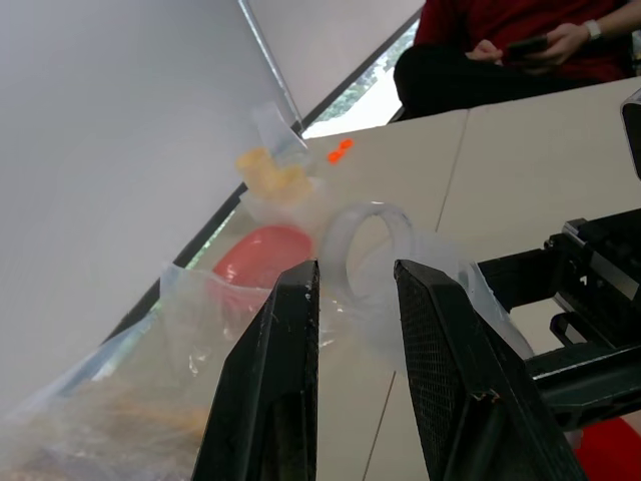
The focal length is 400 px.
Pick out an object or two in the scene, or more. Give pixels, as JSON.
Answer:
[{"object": "whitish plunger ring", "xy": [370, 251]}]

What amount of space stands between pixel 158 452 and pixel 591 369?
33.2 centimetres

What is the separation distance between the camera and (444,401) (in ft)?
0.216

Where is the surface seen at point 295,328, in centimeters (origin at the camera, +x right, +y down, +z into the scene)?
(-0.4, 1.5, 6.8)

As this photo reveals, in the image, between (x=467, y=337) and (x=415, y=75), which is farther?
(x=415, y=75)

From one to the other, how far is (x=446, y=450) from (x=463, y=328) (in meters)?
0.021

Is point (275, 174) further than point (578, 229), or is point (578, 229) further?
point (275, 174)

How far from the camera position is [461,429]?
2.41 inches

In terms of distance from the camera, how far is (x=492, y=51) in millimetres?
913

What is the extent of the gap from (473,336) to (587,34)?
1.093 m

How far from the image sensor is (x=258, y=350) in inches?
2.64

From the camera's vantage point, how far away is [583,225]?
14.0cm

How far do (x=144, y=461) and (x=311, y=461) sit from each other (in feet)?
1.058

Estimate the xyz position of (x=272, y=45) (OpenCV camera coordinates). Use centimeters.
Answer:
(-12.0, -50.4, 100.3)

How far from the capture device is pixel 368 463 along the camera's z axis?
31.1 cm

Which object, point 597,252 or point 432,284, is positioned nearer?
point 432,284

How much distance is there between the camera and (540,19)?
0.937m

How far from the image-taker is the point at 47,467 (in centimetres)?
33.0
